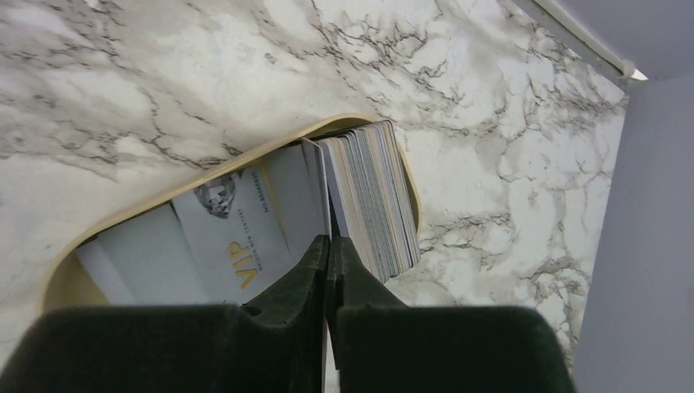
<question>From the camera's point of view, is the spot at pixel [559, 223] or the beige tray at [61, 286] farther away?
A) the beige tray at [61, 286]
B) the spot at pixel [559, 223]</question>
<answer>B</answer>
<question>Along the viewing direction, how far away is the spot at pixel [271, 319]?
A) 11.7 cm
B) 2.4 cm
C) 4.1 cm
D) 6.9 cm</question>
<answer>D</answer>
<question>What is the distance between the camera and the spot at pixel [603, 184]?
A) 24.0 cm
B) 41.4 cm</question>
<answer>B</answer>
<question>I want to know how far the spot at pixel [20, 29] is from the beige tray at [61, 286].
A) 11.7 cm
B) 24.5 cm
C) 35.6 cm
D) 16.9 cm</question>
<answer>A</answer>
<question>3.6 cm: is the spot at pixel [260, 318] farther than that from the camera?
A) No
B) Yes</question>
<answer>B</answer>
<question>So how far away from us is the spot at pixel [570, 124] in this picture?
A) 26.0 cm
B) 53.0 cm
C) 37.1 cm</question>
<answer>C</answer>
<question>the camera and the spot at pixel [417, 128] more than 10 cm apart?
A) Yes
B) No</question>
<answer>A</answer>
<question>Let me know the depth of the spot at pixel [20, 29].
A) 15.7 cm
B) 50.9 cm
C) 28.2 cm</question>
<answer>A</answer>
